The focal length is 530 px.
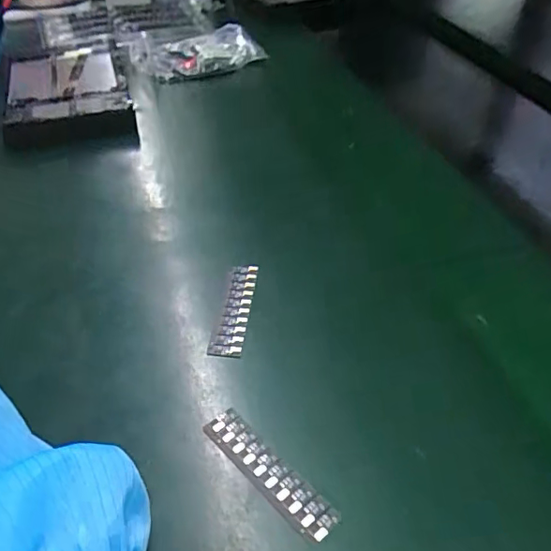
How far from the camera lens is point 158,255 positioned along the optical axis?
20.72 inches

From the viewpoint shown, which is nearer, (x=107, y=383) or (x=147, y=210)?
(x=107, y=383)

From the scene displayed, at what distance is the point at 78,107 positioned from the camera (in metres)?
0.610

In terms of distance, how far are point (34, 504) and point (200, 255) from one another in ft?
1.091

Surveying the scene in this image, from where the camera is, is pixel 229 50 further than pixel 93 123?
Yes

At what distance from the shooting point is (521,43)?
1.115 m

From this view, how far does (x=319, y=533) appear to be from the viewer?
283 millimetres

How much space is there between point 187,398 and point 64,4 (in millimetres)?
794

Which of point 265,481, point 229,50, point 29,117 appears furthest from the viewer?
point 229,50

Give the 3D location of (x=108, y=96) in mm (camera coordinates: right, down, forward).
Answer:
(-190, -202, 603)

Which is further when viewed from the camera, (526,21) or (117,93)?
(526,21)

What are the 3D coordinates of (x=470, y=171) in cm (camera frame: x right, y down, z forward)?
(37.8, -20.1, 108.6)

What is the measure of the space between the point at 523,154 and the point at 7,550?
110.8cm

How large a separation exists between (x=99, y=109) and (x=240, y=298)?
1.070 ft

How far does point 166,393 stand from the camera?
0.350 metres

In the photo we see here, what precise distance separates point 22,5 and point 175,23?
303 millimetres

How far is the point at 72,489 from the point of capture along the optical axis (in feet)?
0.777

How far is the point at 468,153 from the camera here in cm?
107.3

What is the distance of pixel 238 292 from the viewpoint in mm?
419

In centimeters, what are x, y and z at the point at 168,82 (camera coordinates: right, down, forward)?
(-13.9, -24.6, 69.3)

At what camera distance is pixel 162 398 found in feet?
1.135

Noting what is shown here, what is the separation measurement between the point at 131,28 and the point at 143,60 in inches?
5.20

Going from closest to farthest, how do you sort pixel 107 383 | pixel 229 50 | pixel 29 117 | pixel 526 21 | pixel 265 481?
pixel 265 481
pixel 107 383
pixel 29 117
pixel 229 50
pixel 526 21
